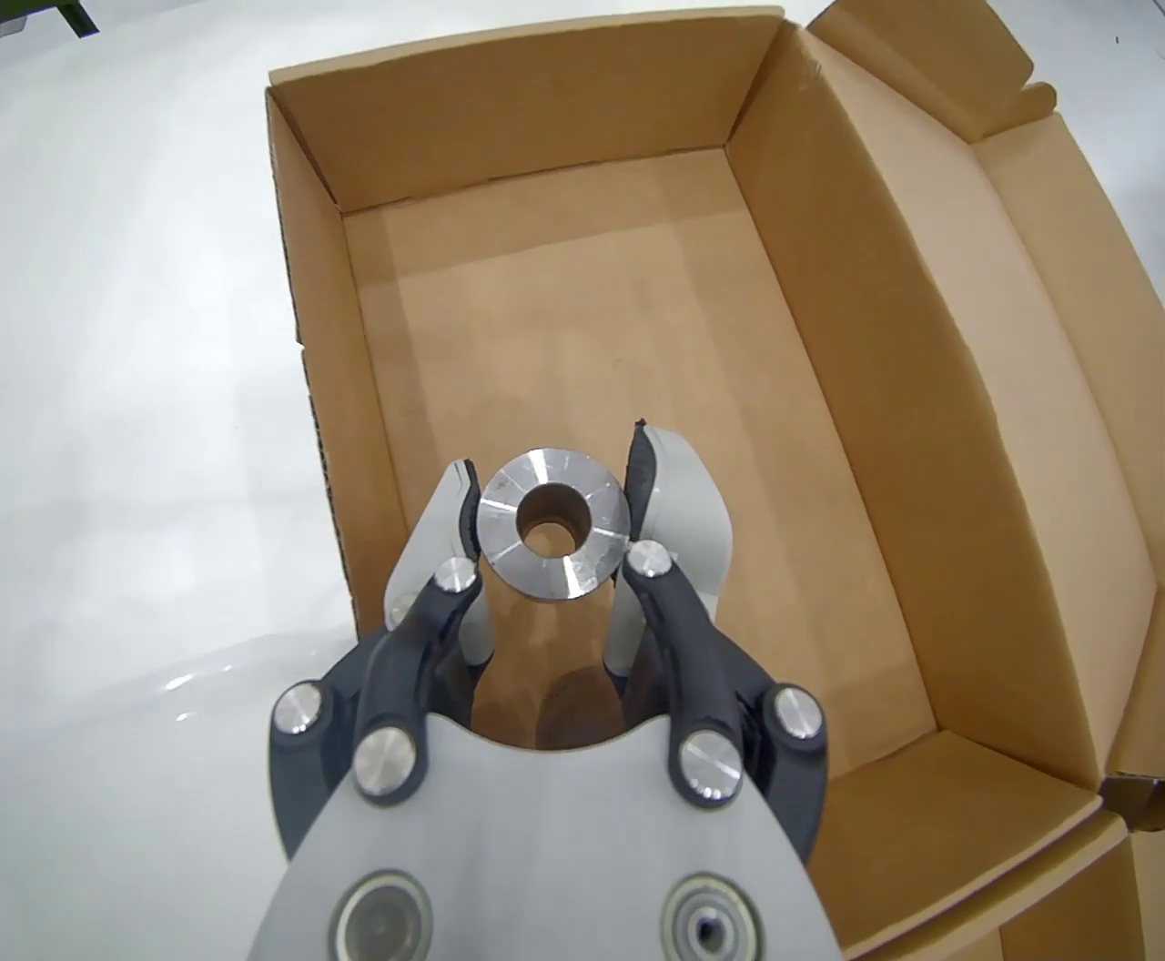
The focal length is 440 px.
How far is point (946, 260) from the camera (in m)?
0.156
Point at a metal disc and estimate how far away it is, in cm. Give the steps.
Position in the image: (523, 489)
Edges: (553, 449), (553, 600)
Apparent span = 600 - 449 = 151 px
Actual span ≈ 3.9 cm
Distance from the camera = focal length · actual span / apparent span = 440 · 3.9 / 151 = 11.4 cm
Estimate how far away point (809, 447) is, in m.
0.199
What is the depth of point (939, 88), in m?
0.209
